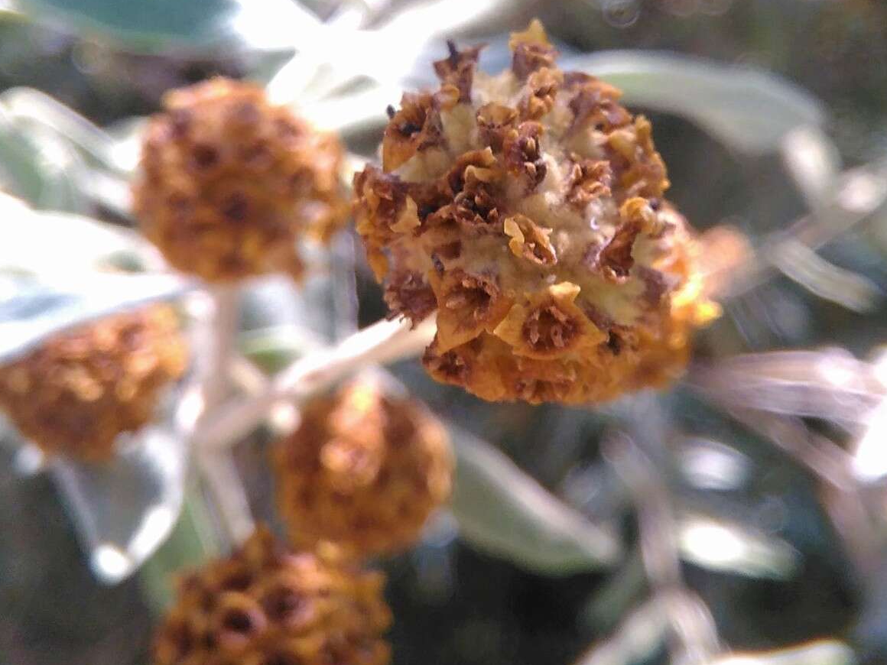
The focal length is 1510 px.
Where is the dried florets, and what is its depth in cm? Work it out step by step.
Pixel: (533, 234)
Edge pixels: (436, 65), (639, 387)
Size in the image = sqrt((639 - 436)**2 + (387 - 65)**2) = 381 px
Real size ~ 2.0 cm
Distance = focal length * real size / size in the image = 1510 * 2.0 / 381 = 7.9 cm
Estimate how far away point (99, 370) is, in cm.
11.4
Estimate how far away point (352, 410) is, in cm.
12.0
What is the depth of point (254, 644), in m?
0.108
